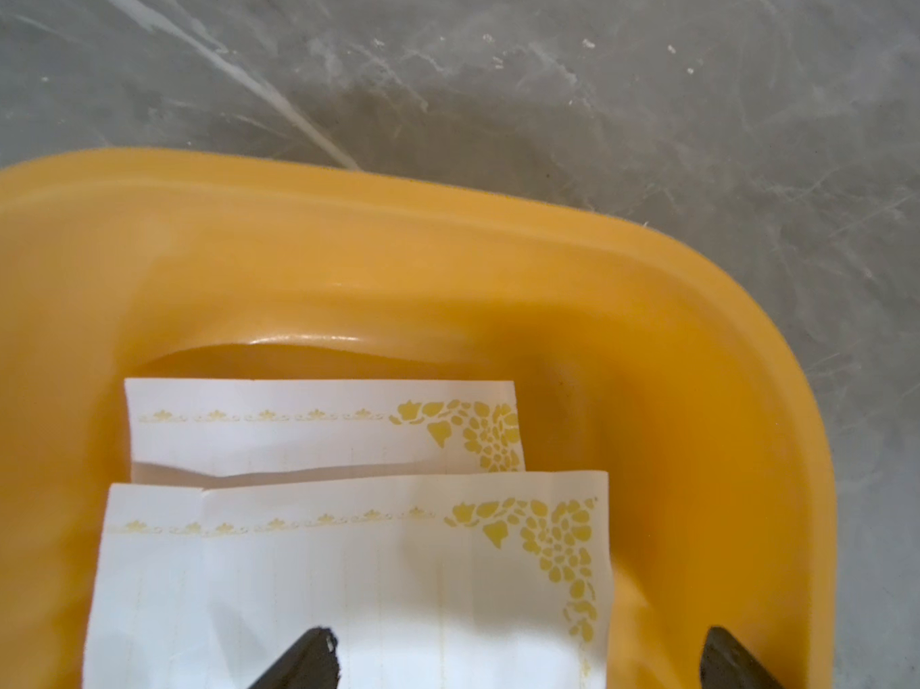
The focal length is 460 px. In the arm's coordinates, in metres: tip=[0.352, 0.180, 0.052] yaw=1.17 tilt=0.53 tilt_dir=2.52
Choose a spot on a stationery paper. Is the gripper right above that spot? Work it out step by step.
Stationery paper: pixel (455, 572)
Going straight down, the gripper lands at: (499, 608)
Gap right in the image ≈ -0.012 m
Gap up in the image ≈ 0.008 m
Image right, in the arm's axes = (cos(yaw), sin(yaw)) = (cos(1.17), sin(1.17)) = (0.390, 0.921)
Image up, in the arm's axes = (-sin(yaw), cos(yaw)) = (-0.921, 0.390)
Move = gap right × image right + gap up × image up = -0.012 × (0.390, 0.921) + 0.008 × (-0.921, 0.390) = (-0.012, -0.008) m
New position = tip + move = (0.352, 0.180) + (-0.012, -0.008) = (0.340, 0.172) m
Length of the move = √((-0.012)² + (-0.008)²) = 0.014 m
Lined up (within 0.02 m)? 0.014 < 0.02, so yes
